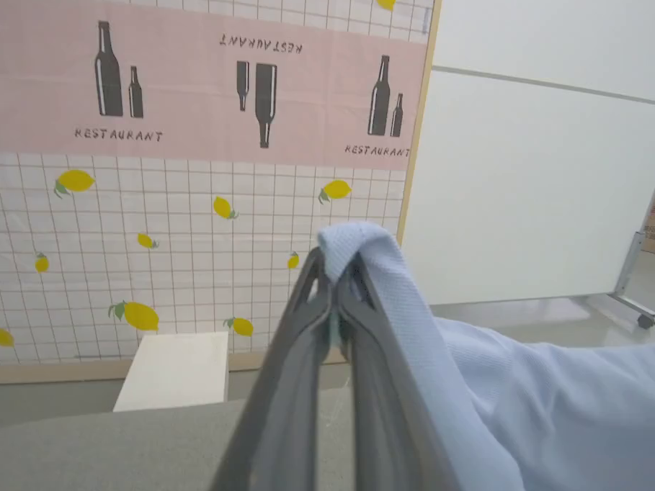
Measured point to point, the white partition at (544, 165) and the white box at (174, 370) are 132 cm apart.
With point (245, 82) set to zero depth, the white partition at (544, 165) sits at 48 cm.
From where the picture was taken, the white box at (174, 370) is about 82 cm away.
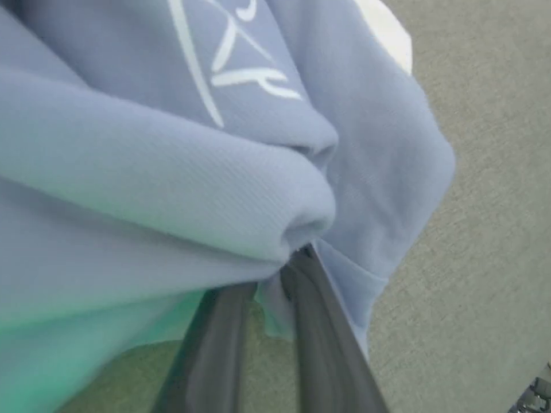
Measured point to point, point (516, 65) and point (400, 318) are 18 cm apart.
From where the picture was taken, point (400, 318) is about 13 cm away.
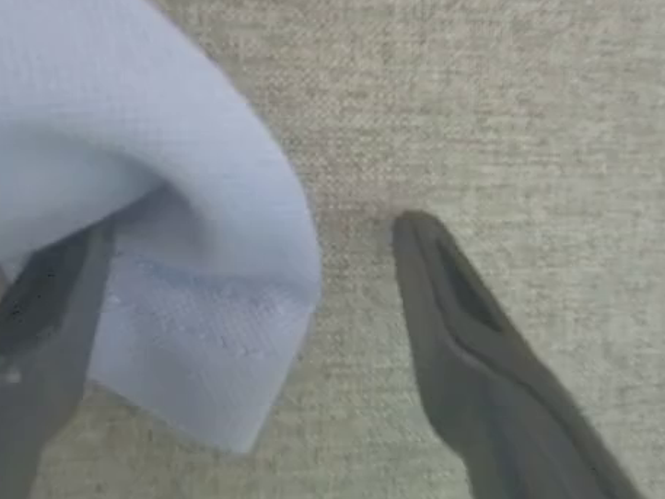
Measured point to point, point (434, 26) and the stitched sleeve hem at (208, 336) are 6 cm apart.
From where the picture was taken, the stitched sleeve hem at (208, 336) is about 10 cm away.
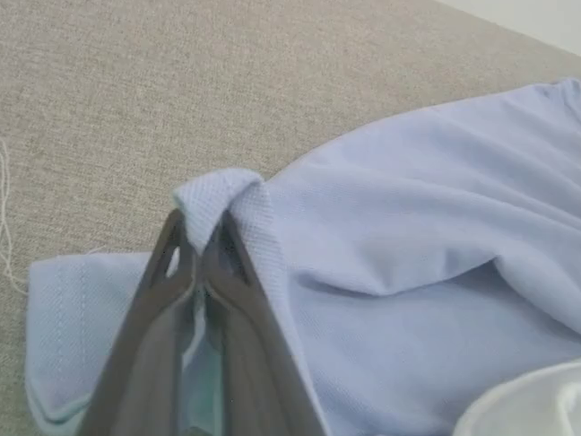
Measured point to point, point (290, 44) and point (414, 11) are 15 cm apart.
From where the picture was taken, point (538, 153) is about 28 cm away.
